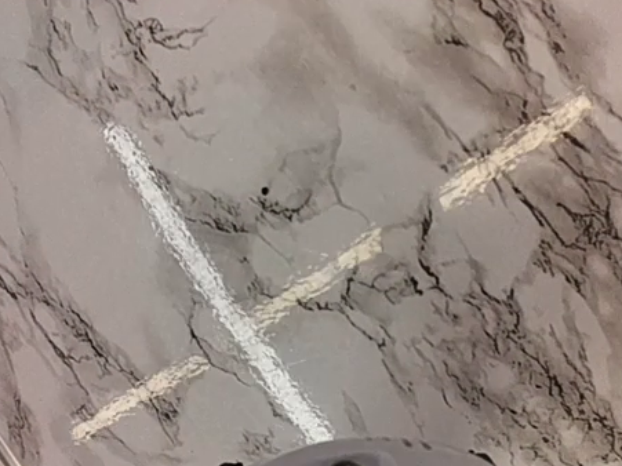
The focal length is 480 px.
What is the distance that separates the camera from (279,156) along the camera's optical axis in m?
0.164

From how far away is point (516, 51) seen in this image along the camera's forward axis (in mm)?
144

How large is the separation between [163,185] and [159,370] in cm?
7.4

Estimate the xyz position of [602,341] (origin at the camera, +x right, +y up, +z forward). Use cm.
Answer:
(10.5, -3.9, 14.6)

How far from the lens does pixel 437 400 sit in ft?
0.527

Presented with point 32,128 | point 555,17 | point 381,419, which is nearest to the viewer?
point 555,17

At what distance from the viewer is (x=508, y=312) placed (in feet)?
0.501

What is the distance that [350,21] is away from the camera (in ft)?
0.507

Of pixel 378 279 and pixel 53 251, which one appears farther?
pixel 53 251

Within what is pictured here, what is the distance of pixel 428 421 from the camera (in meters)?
0.162

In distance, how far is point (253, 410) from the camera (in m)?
0.176

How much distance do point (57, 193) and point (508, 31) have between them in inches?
7.45

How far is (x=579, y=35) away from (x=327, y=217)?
112 mm

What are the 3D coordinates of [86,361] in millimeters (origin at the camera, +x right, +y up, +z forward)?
(-101, -56, 191)

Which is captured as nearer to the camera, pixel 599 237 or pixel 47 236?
pixel 599 237

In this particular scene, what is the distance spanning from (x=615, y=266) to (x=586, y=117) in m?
0.053

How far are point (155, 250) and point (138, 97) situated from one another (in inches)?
2.37

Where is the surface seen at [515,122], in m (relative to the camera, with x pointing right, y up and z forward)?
(0.068, 0.038, 0.147)

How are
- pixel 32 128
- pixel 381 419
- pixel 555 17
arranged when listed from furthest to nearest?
pixel 32 128
pixel 381 419
pixel 555 17

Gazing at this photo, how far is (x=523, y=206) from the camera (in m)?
0.149

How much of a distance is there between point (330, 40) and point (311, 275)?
0.270ft

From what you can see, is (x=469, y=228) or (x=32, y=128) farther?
(x=32, y=128)

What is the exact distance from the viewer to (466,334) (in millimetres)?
156
